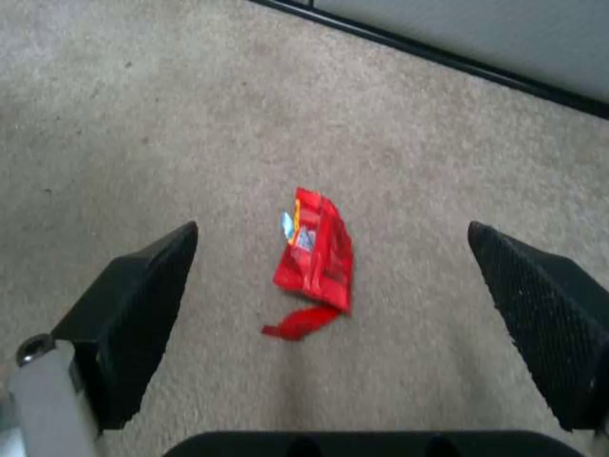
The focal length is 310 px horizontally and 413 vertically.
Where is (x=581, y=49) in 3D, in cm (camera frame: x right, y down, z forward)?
(28.2, -13.9, 31.2)

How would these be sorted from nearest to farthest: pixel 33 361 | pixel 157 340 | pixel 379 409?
pixel 33 361 → pixel 157 340 → pixel 379 409

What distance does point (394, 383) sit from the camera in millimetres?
186

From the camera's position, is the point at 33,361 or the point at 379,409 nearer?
the point at 33,361

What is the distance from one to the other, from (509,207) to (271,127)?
8.53 inches

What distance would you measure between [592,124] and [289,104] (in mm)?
331

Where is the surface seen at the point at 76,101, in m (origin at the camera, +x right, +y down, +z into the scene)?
(-0.208, -0.088, 0.277)

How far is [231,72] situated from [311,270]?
196 mm

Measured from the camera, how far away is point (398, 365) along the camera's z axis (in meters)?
0.192

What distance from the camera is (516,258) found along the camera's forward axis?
95mm

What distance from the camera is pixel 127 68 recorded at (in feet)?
1.001

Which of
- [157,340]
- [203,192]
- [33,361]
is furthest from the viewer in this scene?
[203,192]

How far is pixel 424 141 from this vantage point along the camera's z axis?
0.966 ft

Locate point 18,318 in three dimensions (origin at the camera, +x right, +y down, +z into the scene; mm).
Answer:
(-175, 40, 186)

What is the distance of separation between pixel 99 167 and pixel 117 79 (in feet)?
0.293

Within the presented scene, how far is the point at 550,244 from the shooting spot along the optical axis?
249 millimetres

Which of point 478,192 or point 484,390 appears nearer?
point 484,390

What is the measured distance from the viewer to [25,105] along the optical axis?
26.9 centimetres

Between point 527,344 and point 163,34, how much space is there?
38.0 cm

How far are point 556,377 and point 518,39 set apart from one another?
348 millimetres

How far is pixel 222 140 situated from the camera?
0.272 m

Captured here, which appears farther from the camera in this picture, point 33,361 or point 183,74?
point 183,74

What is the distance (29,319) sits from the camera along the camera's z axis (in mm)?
186
